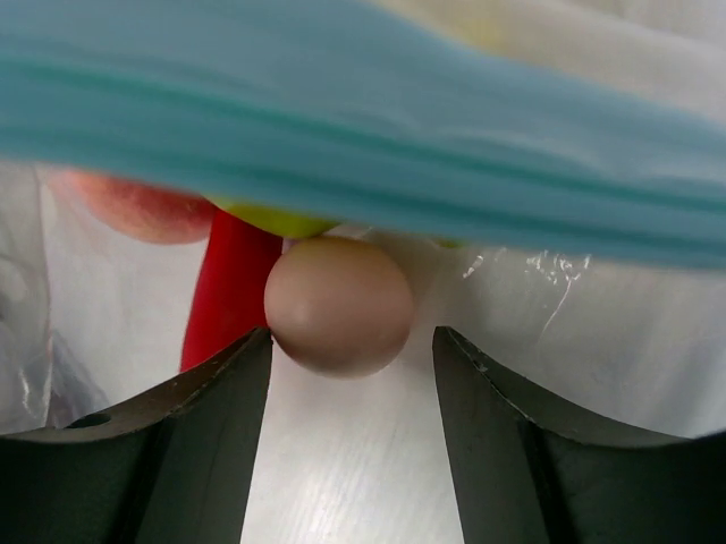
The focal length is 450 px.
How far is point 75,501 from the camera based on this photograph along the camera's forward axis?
50 millimetres

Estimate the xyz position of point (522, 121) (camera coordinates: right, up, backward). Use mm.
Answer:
(48, 46, -133)

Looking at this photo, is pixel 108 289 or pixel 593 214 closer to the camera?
pixel 593 214

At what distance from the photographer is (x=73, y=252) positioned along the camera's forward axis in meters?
0.339

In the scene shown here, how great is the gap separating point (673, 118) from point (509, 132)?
0.136 ft

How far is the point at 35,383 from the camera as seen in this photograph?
335mm

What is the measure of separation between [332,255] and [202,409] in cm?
6.5

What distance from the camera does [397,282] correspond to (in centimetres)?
13.8

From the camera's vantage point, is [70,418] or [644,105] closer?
[644,105]

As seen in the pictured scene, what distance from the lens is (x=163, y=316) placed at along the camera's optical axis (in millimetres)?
261

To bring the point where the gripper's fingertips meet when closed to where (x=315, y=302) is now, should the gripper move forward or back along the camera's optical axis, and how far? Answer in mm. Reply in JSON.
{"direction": "back", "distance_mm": 19}

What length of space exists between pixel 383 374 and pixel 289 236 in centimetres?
6.2

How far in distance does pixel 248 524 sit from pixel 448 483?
0.121 metres

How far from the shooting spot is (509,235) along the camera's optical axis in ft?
0.447

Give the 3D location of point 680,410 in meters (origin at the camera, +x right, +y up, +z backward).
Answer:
(0.081, -0.034, -0.111)

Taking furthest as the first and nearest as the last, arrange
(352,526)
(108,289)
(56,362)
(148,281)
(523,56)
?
(56,362), (108,289), (148,281), (352,526), (523,56)

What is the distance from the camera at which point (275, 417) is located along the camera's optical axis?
20.5 cm

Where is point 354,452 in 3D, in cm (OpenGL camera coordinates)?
(-0.3, -7.1, -17.7)

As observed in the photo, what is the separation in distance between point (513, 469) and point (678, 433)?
6.7 centimetres

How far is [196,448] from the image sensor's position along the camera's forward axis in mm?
79

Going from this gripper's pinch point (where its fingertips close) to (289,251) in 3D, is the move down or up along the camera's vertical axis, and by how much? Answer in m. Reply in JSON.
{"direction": "up", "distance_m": 0.028}

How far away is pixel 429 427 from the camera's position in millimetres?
156

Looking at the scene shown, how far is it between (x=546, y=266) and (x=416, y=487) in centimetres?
9.1

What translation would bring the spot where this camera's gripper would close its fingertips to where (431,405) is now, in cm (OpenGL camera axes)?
(2.8, -2.5, -0.6)

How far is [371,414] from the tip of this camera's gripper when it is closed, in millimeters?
41

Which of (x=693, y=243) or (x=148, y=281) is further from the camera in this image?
(x=148, y=281)

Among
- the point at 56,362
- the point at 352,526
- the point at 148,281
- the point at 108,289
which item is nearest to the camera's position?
the point at 352,526
